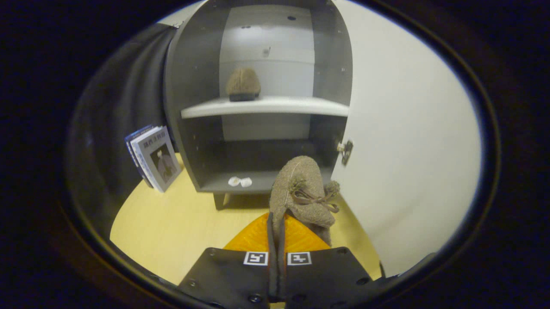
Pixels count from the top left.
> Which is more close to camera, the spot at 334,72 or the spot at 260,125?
spot at 334,72
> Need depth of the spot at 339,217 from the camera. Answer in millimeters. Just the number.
351
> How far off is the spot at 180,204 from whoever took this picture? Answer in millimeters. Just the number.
366
